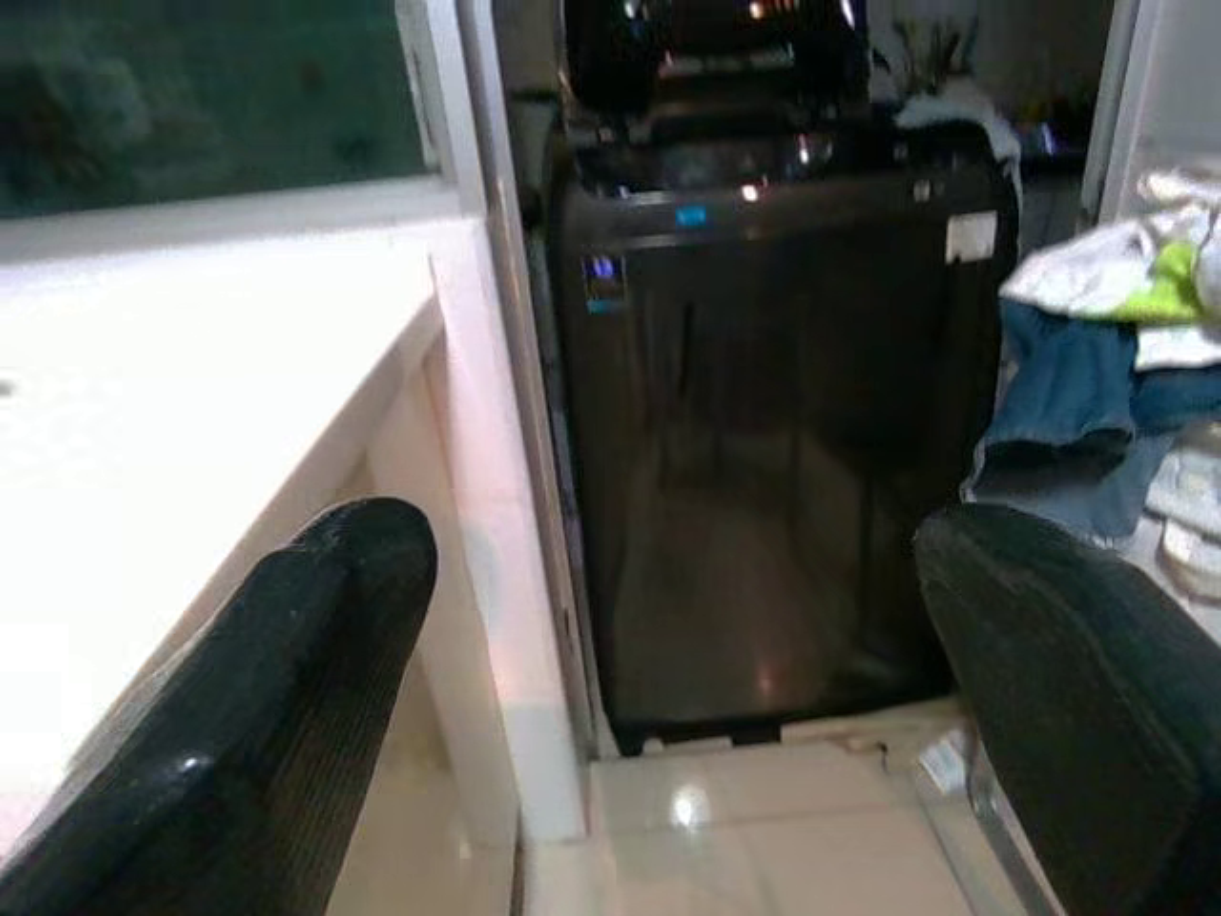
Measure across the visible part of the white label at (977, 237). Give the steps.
Physical size ≈ 5.2 cm
Opposite edges: (947, 237), (994, 237)
Apparent size = 994 − 947 = 47 px
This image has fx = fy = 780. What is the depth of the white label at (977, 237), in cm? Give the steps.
Depth = focal length × physical size ÷ apparent size = 780 × 5.2 ÷ 47 = 86.3 cm
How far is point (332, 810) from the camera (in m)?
0.069
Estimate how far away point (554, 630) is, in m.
0.861
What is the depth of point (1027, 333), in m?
0.576
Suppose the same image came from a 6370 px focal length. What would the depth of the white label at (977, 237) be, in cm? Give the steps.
Depth = focal length × physical size ÷ apparent size = 6370 × 5.2 ÷ 47 = 704.8 cm
